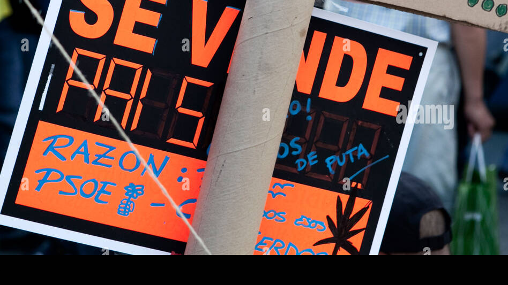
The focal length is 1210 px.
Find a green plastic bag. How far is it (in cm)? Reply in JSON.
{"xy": [476, 208], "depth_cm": 451.6}
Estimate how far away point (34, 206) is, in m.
2.103
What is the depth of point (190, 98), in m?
2.128
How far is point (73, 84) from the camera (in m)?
2.108
